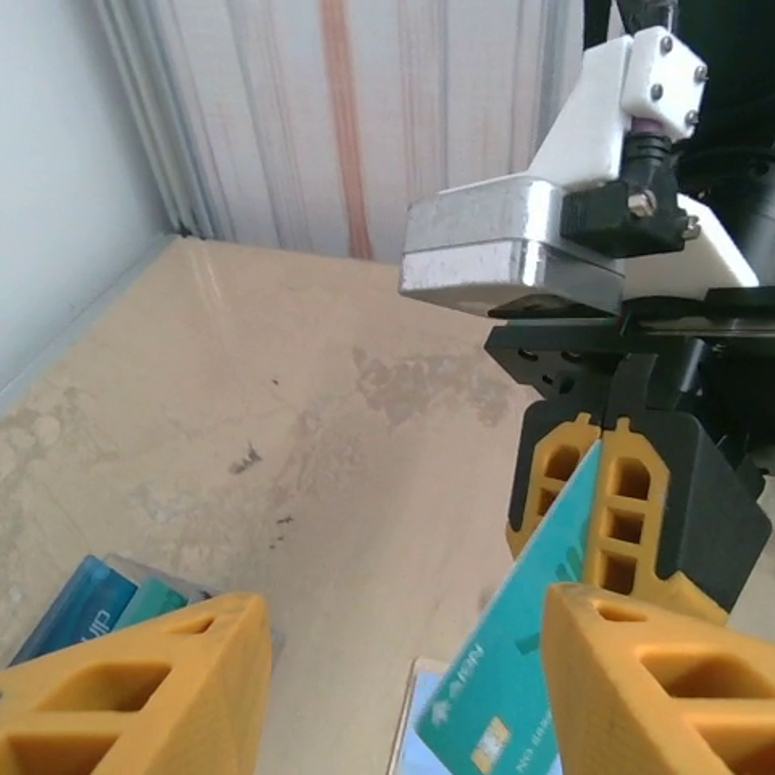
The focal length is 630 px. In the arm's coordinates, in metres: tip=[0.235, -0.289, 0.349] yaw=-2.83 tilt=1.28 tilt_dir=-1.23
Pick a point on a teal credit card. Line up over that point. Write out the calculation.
Teal credit card: pixel (485, 722)
Where the gripper would land: (417, 730)
Error right in the image ≈ 0.014 m
Error up in the image ≈ 0.005 m
Image right, in the arm's axes = (cos(yaw), sin(yaw)) = (cos(-2.83), sin(-2.83)) = (-0.952, -0.307)
Image up, in the arm's axes = (-sin(yaw), cos(yaw)) = (0.307, -0.952)
Move = error right * image right + error up * image up = 0.014 * (-0.952, -0.307) + 0.005 * (0.307, -0.952) = (-0.012, -0.009) m
Goal = tip + move = (0.235, -0.289) + (-0.012, -0.009) = (0.223, -0.298) m
Distance to move = sqrt((-0.012)^2 + (-0.009)^2) = 0.015 m
Already lined up (within 0.02 m)? 0.015 < 0.02, so yes
